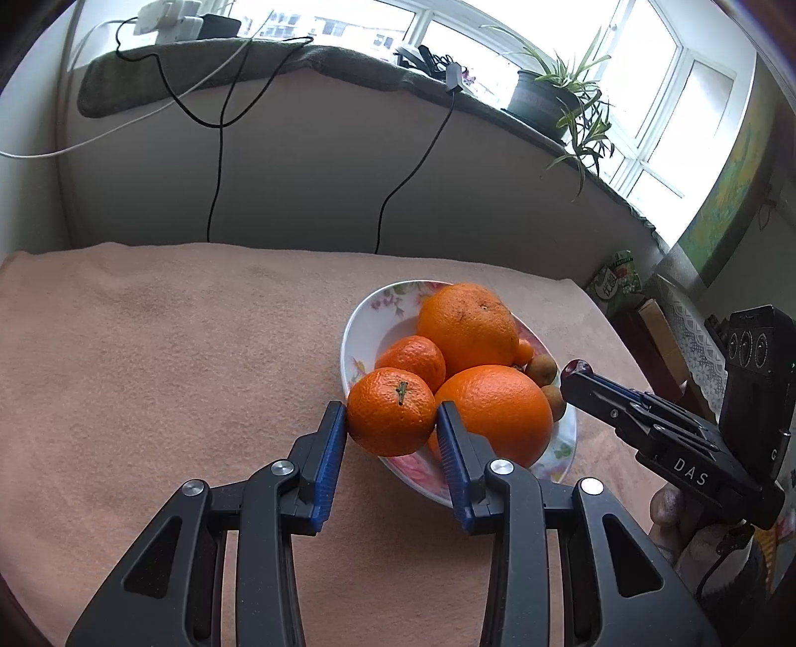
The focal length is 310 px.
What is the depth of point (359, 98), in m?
0.280
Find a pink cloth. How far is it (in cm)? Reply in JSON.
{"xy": [149, 349], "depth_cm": 15.0}
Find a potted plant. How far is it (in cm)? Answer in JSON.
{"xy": [547, 100], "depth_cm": 37.0}
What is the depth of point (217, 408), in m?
0.147
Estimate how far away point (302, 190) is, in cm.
34.5
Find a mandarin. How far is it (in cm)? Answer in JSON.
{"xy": [390, 414], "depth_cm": 10.5}
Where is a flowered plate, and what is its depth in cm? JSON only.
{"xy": [368, 324], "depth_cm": 19.5}
